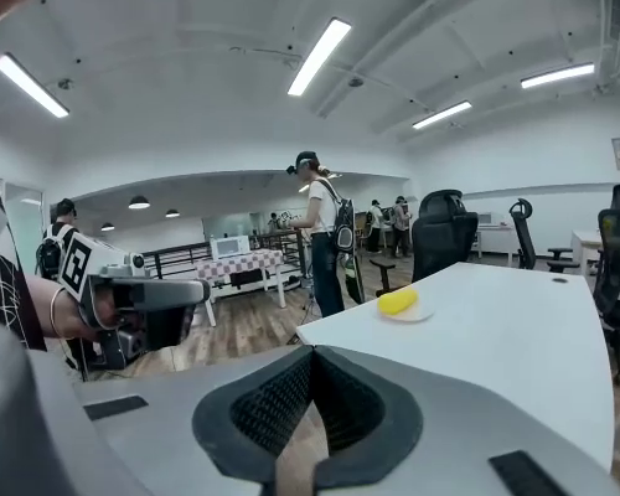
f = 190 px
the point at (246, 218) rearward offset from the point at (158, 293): 4.49m
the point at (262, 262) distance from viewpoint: 2.27m
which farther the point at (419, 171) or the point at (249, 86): The point at (419, 171)
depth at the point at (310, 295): 2.78m
